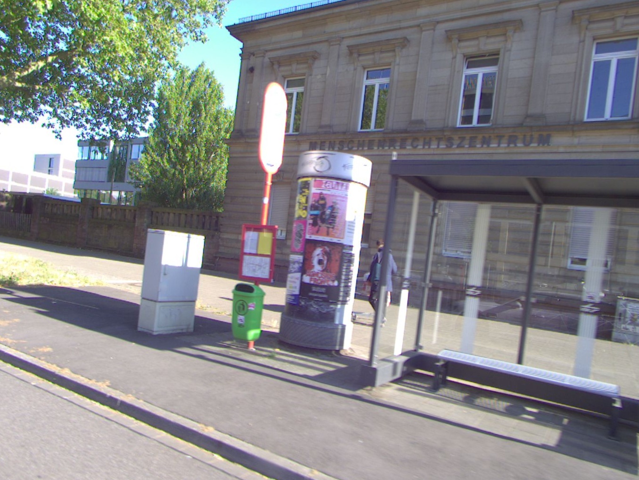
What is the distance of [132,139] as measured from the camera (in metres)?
22.8

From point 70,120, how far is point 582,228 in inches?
927

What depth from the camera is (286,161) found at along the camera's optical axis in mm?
17645

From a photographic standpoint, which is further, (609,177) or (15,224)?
(15,224)

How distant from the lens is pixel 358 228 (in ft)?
22.7

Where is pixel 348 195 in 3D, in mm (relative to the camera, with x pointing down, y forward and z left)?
(-606, 6714, -405)

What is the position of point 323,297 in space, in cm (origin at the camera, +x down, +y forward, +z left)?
(79, 661, -6)

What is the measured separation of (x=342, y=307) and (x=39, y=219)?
25.7m

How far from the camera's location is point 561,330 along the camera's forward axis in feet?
40.5

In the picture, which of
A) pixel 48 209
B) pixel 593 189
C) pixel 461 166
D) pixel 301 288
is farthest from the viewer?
pixel 48 209

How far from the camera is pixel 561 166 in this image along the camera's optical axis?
165 inches

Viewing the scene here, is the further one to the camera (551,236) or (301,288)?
(551,236)

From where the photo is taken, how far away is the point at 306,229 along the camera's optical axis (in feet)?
22.2

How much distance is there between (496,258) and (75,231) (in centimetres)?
2124

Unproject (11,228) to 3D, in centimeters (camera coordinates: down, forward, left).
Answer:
(-69, 2807, 1882)

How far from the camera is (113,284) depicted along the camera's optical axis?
471 inches

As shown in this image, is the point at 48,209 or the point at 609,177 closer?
the point at 609,177

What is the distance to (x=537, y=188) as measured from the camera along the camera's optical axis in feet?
17.2

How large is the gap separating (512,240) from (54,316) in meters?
11.5

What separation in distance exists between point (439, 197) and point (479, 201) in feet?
1.77

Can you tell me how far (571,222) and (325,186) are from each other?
8.94 meters

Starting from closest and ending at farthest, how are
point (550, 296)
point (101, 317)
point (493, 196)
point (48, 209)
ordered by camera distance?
point (493, 196) < point (101, 317) < point (550, 296) < point (48, 209)

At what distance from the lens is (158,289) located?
654cm
